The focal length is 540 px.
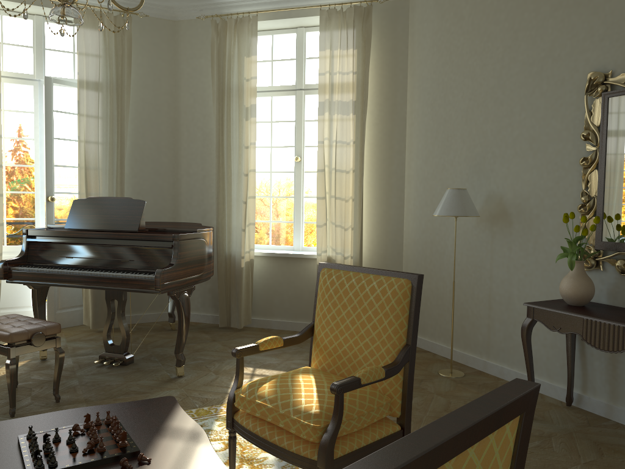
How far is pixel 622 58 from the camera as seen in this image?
354 cm

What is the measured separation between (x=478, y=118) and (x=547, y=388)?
226cm

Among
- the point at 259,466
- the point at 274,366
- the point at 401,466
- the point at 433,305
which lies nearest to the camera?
the point at 401,466

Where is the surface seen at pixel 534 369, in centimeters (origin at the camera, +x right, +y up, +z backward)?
(172, -104, -418)

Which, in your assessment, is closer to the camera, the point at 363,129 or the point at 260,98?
the point at 363,129

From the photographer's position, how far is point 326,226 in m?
5.70

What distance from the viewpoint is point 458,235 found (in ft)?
16.1

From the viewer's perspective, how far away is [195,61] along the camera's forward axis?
620cm

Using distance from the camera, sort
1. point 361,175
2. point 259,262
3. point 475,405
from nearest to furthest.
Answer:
1. point 475,405
2. point 361,175
3. point 259,262

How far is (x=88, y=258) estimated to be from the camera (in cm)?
436

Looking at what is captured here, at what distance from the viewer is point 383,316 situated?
8.43ft

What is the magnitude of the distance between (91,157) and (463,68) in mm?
3843

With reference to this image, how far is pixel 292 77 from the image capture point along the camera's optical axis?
6.20 meters

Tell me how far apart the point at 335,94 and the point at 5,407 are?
398 cm

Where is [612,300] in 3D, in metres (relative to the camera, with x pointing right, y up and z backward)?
(2.01, -0.44, -3.62)

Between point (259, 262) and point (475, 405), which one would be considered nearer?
point (475, 405)

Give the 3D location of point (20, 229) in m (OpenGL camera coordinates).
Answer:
(-3.19, 0.05, -5.92)

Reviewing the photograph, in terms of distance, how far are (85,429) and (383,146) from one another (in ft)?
13.8

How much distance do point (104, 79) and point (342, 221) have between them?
2964 millimetres

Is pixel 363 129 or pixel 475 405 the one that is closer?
pixel 475 405

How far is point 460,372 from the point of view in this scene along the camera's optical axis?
15.0ft

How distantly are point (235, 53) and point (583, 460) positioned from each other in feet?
16.1

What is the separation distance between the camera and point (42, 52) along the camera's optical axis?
19.3 feet
